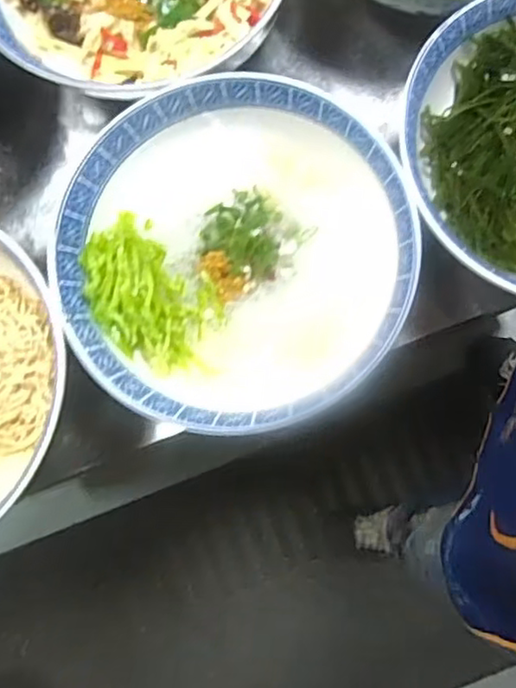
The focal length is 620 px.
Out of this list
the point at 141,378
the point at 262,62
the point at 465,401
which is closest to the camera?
the point at 141,378

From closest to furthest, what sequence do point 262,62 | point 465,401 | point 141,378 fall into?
1. point 141,378
2. point 262,62
3. point 465,401

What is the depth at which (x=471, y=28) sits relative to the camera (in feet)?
1.718

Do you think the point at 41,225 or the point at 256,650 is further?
the point at 256,650

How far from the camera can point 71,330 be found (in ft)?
1.756

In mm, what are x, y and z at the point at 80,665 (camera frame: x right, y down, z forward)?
(-339, 639, 1445)

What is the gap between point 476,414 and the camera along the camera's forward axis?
1334 millimetres

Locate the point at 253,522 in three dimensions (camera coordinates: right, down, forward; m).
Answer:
(0.005, 0.379, 1.438)

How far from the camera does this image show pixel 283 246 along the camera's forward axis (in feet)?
1.873

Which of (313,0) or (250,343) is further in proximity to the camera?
(313,0)

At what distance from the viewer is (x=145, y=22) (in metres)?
0.615

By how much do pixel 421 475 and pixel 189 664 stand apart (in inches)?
24.41

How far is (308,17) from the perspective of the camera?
0.665m

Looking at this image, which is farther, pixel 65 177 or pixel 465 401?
pixel 465 401

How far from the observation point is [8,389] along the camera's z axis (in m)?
0.571

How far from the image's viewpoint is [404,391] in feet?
4.433

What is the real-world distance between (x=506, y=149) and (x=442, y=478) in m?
0.946

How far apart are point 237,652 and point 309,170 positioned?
1.166 m

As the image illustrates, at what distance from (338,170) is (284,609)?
110.5 cm

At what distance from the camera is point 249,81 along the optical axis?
536 mm

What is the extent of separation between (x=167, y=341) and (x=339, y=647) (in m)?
1.067

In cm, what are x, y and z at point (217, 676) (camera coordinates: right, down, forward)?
(-6.6, 67.8, 142.5)

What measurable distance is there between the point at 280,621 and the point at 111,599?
14.11 inches
